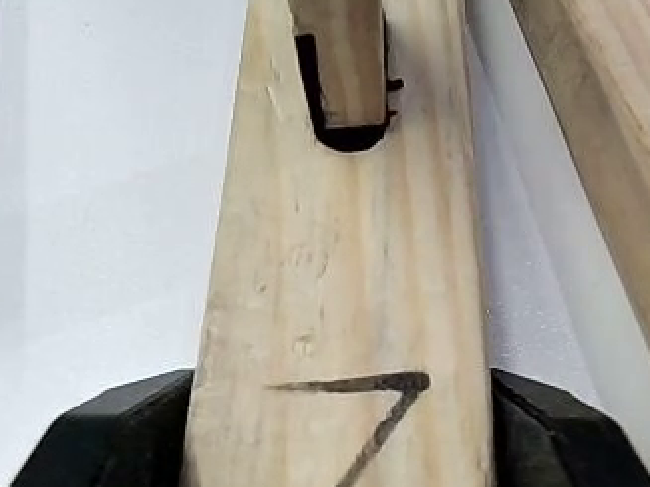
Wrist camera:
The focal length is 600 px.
Give me the range from the camera to the point at (221, 340).
88 mm.

Along the viewing direction, how far away is the point at (72, 380)?
111 mm.

I'd like the distance from the camera to the point at (28, 94).
152 mm.

please estimate depth for the point at (561, 183)
128 mm.

what is distance of the point at (392, 299) to the camera
88 mm.

Tell me how far into the scene the point at (509, 408) sits, measured from the camera.
78 mm.

